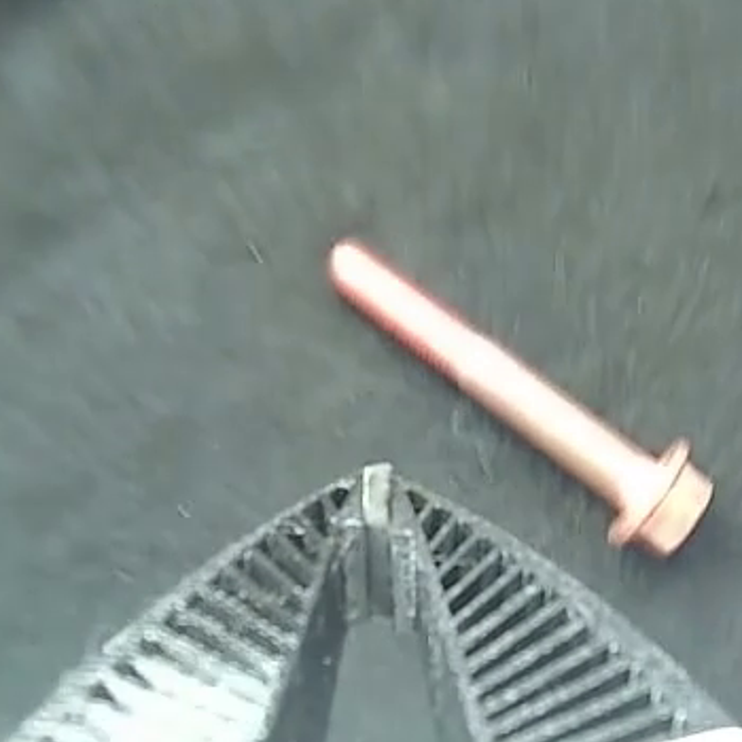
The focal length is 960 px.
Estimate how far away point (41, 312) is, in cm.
16.7
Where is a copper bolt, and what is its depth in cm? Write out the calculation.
Location: (518, 393)
Opposite edges: (382, 330), (697, 521)
Apparent size = sqrt((697 - 382)^2 + (521 - 330)^2) = 368 px
Real size: about 6.2 cm
Distance from the camera = focal length * real size / apparent size = 960 * 6.2 / 368 = 16.2 cm
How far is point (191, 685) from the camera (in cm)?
8.9
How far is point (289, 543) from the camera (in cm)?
11.0
